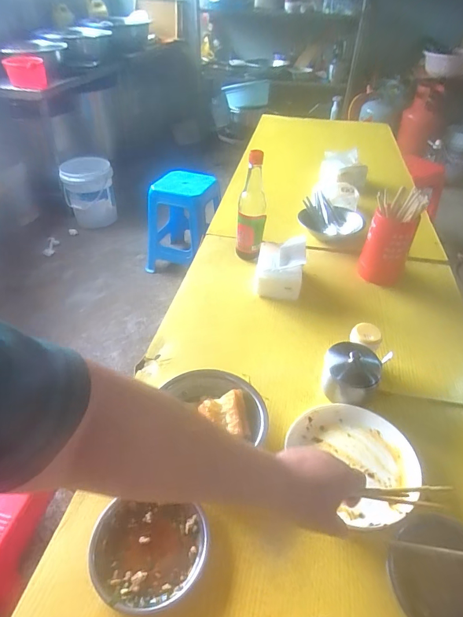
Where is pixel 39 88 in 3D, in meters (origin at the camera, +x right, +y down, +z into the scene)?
(-0.984, -1.123, 1.936)

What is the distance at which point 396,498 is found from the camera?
1.363 ft

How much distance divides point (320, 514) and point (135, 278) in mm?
1821

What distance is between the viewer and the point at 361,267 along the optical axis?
835 millimetres

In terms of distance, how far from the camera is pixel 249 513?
0.470 m

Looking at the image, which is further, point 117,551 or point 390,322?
point 390,322

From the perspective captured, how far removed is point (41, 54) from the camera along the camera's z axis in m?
2.238

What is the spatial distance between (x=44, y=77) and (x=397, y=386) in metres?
2.159

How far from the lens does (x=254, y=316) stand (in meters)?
0.764

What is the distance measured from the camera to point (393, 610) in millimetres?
398

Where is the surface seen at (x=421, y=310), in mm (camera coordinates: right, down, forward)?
(388, 4, 773)

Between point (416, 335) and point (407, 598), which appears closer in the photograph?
point (407, 598)

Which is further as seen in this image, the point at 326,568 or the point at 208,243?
the point at 208,243

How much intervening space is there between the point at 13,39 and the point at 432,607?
2.819 meters

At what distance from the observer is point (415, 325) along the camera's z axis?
75.1cm

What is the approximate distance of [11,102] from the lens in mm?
2019

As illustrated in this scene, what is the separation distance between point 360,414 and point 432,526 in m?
0.160

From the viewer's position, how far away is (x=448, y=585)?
407mm

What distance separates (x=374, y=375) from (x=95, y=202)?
6.898 ft

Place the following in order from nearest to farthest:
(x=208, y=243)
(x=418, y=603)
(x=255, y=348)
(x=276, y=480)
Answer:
(x=276, y=480) < (x=418, y=603) < (x=255, y=348) < (x=208, y=243)

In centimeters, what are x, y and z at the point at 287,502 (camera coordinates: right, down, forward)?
(5.2, 18.1, 35.3)

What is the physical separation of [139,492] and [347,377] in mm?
376

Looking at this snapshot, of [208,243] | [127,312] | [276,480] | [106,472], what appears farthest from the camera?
[127,312]
